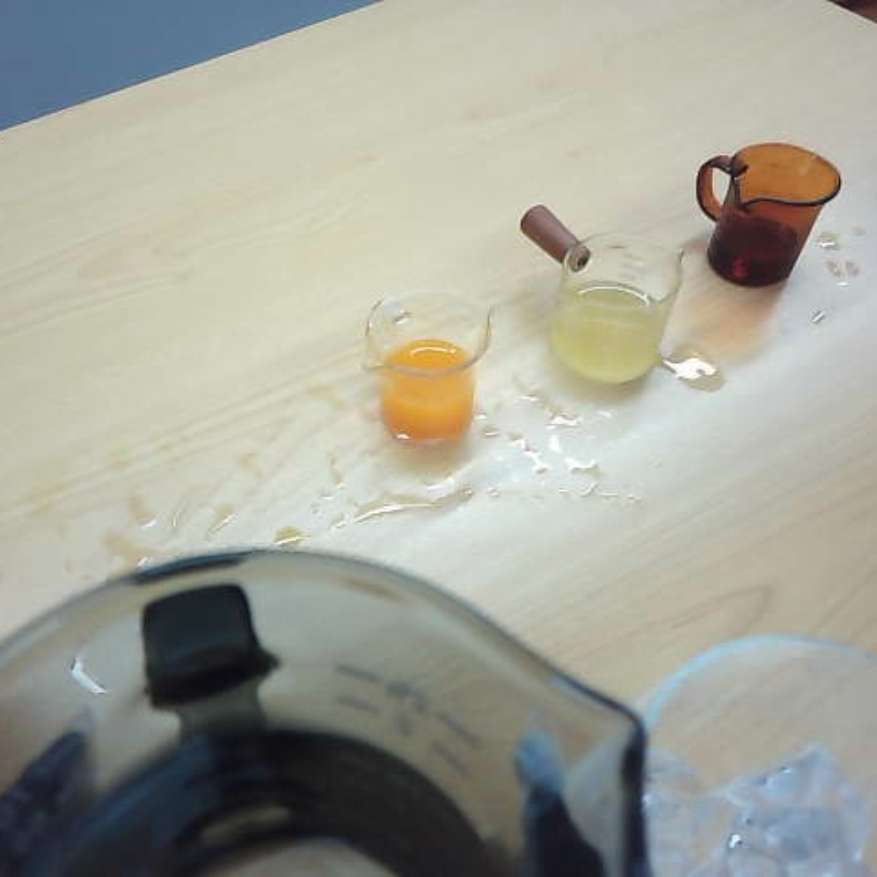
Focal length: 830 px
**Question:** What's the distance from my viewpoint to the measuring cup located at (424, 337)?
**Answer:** 0.439 meters

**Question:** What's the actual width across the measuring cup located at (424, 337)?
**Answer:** 0.058 meters

